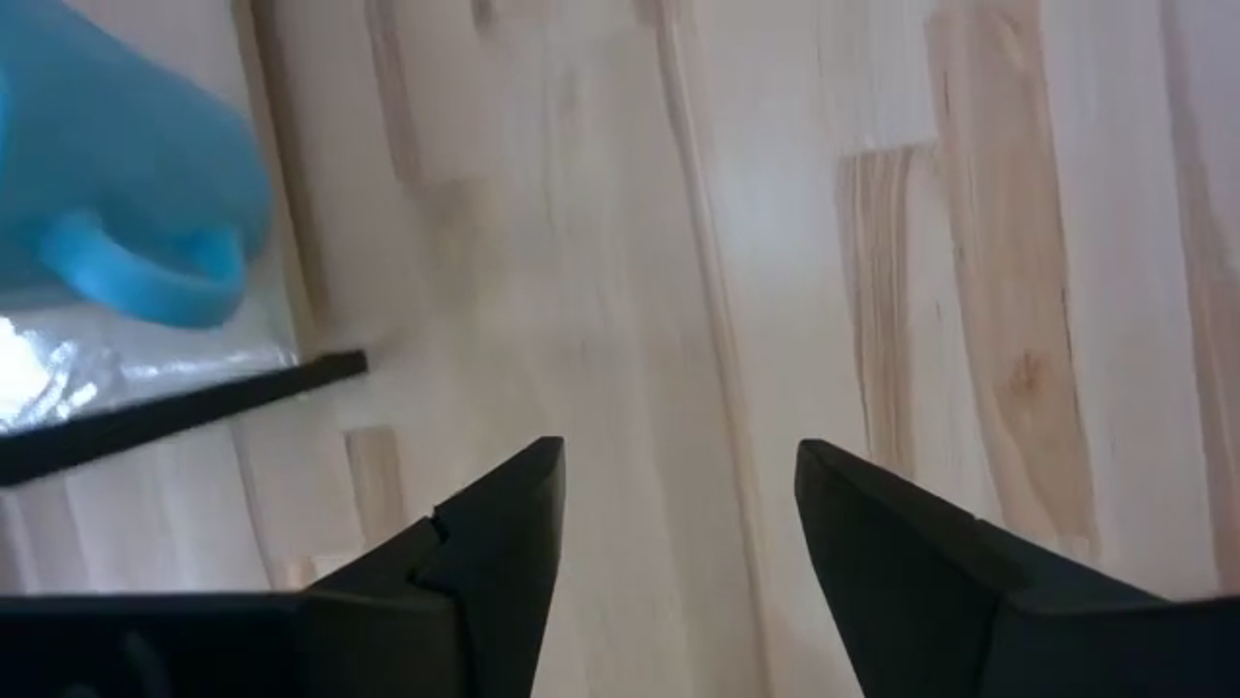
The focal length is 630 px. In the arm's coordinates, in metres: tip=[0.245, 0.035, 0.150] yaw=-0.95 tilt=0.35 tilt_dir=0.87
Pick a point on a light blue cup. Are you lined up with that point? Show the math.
Light blue cup: pixel (136, 190)
Spot straight below the gripper: (684, 397)
Error right in the picture ≈ -0.136 m
Error up in the picture ≈ 0.061 m
Picture right, in the arm's axes = (cos(yaw), sin(yaw)) = (cos(-0.95), sin(-0.95)) = (0.582, -0.813)
Picture up, in the arm's axes = (-sin(yaw), cos(yaw)) = (0.813, 0.582)
Move = error right × picture right + error up × picture up = -0.136 × (0.582, -0.813) + 0.061 × (0.813, 0.582) = (-0.030, 0.146) m
Goal = tip + move = (0.245, 0.035) + (-0.030, 0.146) = (0.215, 0.181) m
Length of the move = √((-0.030)² + 0.146²) = 0.149 m
Lined up (within 0.02 m)? 0.149 ≥ 0.02, so no
